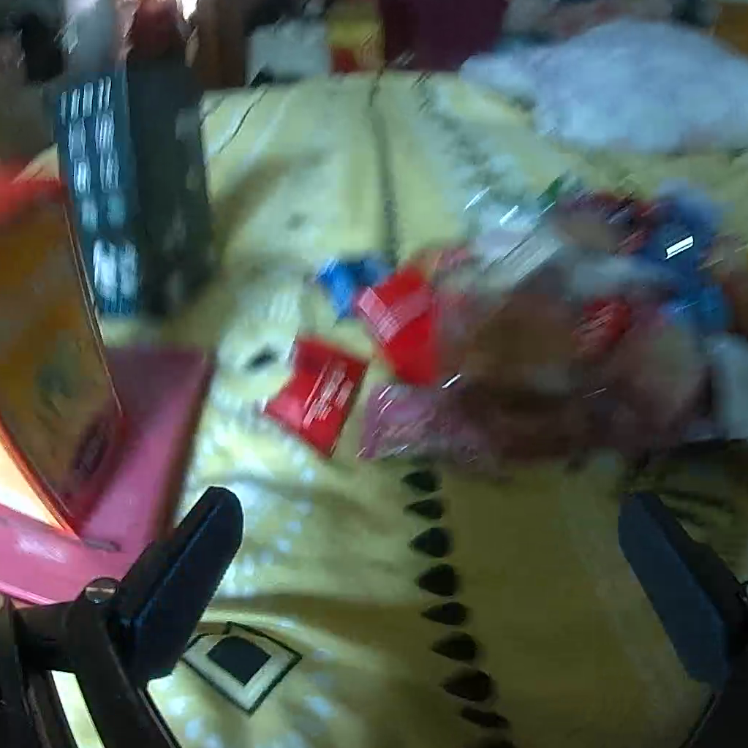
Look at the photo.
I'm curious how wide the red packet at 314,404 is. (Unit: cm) 3.9
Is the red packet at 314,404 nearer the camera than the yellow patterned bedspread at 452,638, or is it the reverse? yellow patterned bedspread
